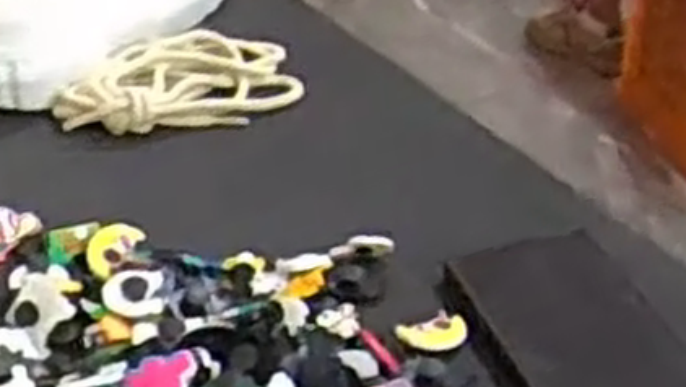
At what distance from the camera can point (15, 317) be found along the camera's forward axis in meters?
0.544

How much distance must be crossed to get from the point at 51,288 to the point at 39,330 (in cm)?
2.5

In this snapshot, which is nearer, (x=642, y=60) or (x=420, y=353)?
(x=420, y=353)

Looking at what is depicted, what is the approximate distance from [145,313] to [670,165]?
197.1 centimetres

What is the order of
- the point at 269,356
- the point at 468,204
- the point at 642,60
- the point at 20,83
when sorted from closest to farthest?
the point at 269,356 < the point at 468,204 < the point at 20,83 < the point at 642,60

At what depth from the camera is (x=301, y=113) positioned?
28.40 inches

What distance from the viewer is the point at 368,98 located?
2.371 ft

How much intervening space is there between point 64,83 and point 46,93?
0.037 ft

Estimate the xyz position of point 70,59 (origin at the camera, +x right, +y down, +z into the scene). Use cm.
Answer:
(-15.4, -7.6, 72.4)

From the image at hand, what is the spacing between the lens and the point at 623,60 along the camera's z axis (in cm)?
250.7

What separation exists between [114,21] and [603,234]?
12.74 inches

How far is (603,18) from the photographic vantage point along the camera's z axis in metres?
2.557

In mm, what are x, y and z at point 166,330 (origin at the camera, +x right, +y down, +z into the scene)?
(-73, 57, 528)

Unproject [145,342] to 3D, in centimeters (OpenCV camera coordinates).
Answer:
(-7.9, 6.0, 51.5)

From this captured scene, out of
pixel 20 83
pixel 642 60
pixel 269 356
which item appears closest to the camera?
pixel 269 356

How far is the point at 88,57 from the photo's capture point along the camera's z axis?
73.2 cm

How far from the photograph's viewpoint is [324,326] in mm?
535

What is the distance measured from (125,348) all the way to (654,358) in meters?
0.216

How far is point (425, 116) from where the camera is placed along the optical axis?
70.5 centimetres

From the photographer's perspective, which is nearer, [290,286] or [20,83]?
[290,286]

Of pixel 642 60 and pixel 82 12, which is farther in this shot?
pixel 642 60

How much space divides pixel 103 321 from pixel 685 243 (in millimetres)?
1660

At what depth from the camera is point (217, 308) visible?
1.775ft
